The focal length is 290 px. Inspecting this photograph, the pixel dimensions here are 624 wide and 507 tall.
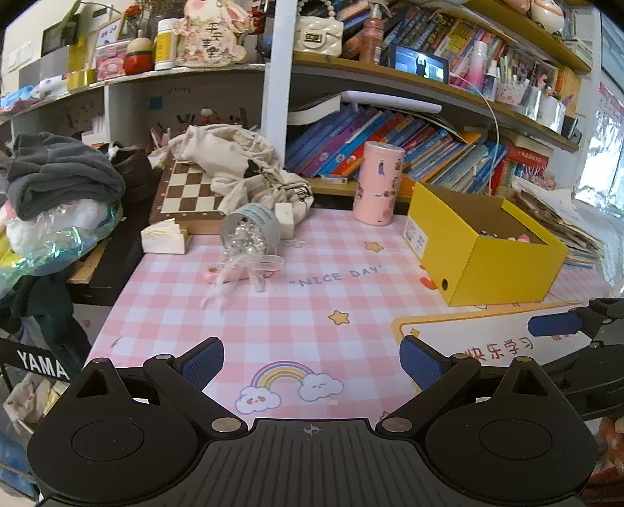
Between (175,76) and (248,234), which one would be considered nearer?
(248,234)

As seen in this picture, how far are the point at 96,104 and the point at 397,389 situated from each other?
109.8cm

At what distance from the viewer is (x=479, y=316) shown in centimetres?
38.3

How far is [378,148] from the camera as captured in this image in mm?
507

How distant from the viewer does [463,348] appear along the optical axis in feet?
1.082

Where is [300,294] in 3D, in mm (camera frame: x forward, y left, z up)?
(388, 16, -33)

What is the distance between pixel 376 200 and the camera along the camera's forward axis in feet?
1.841

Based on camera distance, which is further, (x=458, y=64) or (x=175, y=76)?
(x=175, y=76)

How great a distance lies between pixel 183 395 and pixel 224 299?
0.303 metres

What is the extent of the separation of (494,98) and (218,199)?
69.0 centimetres

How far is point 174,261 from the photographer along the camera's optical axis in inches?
16.53

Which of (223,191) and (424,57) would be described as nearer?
(223,191)

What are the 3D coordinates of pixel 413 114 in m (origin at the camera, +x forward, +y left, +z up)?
(0.611, -0.247, 0.378)

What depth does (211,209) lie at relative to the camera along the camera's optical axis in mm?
464

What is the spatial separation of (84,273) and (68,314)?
0.068 meters

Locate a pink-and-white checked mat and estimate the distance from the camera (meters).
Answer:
(312, 250), 0.485 meters

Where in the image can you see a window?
(603, 164)

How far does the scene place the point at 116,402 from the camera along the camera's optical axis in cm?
5.9

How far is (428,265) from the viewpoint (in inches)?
18.15
